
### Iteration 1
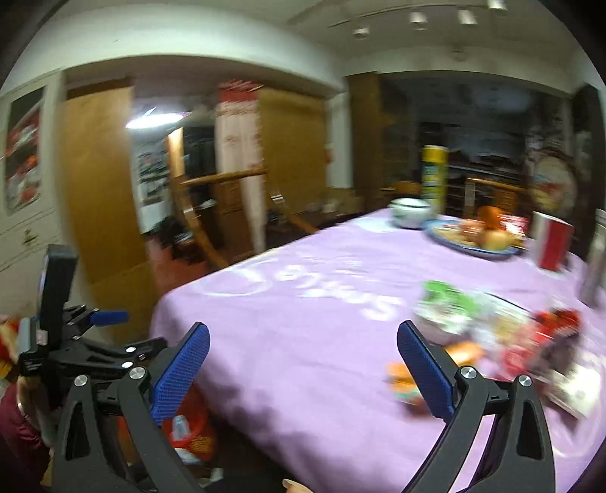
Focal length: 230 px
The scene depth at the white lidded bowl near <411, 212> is 684 millimetres.
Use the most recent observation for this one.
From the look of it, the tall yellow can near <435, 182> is 684 millimetres from the camera.

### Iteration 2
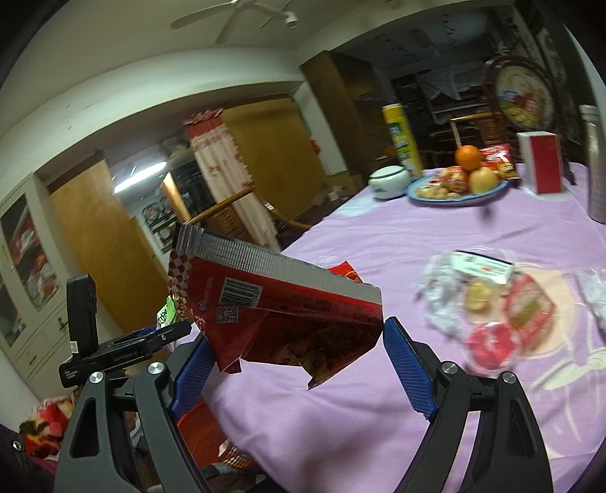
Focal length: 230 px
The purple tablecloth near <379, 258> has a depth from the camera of 415 millimetres.

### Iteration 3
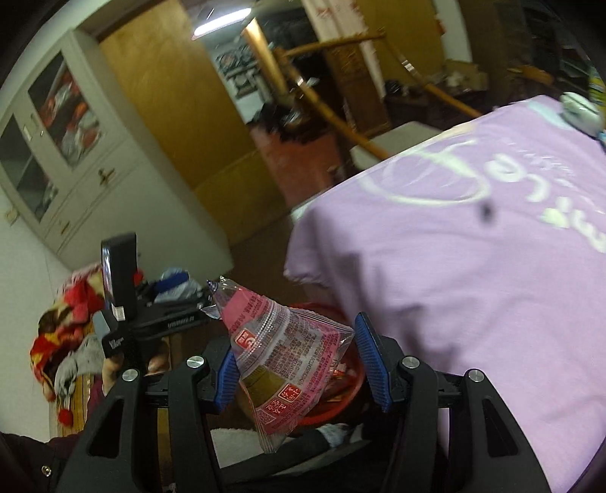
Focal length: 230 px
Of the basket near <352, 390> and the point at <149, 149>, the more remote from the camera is the point at <149, 149>.
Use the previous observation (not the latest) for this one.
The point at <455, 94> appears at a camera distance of 3096 millimetres.

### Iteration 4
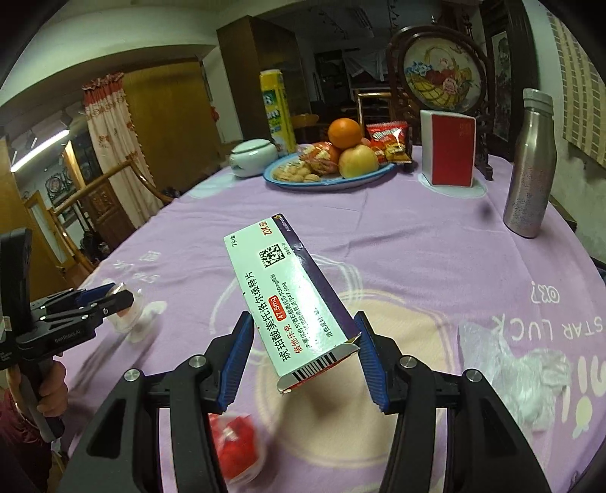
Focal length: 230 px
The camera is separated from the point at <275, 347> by 101 millimetres.
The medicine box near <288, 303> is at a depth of 113 millimetres.

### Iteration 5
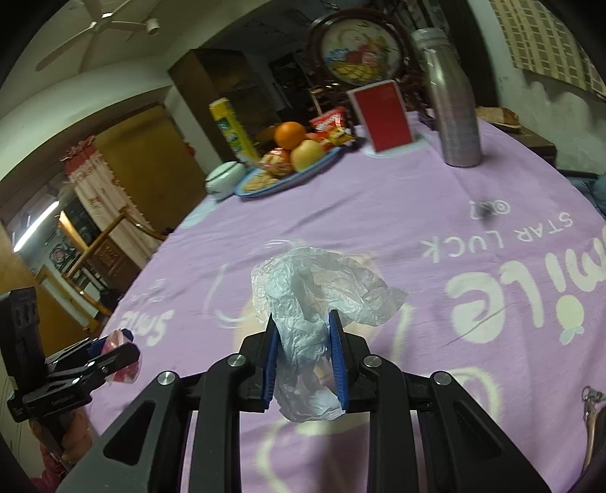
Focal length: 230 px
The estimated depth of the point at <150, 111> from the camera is 1753 millimetres.
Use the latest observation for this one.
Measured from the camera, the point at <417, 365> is 133 millimetres away.

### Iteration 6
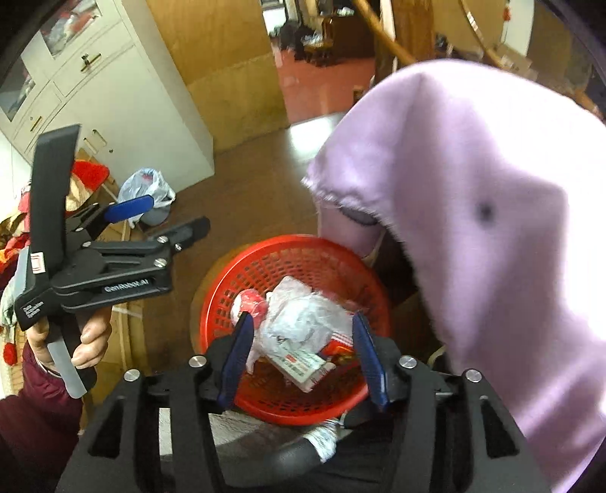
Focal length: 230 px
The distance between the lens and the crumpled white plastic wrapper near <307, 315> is 268 millimetres.
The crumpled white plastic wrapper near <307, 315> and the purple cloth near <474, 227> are 214 millimetres apart.
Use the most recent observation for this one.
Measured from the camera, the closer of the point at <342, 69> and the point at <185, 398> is the point at <185, 398>.
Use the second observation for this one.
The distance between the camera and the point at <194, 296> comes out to 77 millimetres.
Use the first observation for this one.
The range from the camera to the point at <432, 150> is 651 millimetres.
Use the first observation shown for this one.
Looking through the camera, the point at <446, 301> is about 258 millimetres away.
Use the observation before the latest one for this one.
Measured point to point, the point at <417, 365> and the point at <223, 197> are 671 millimetres apart.
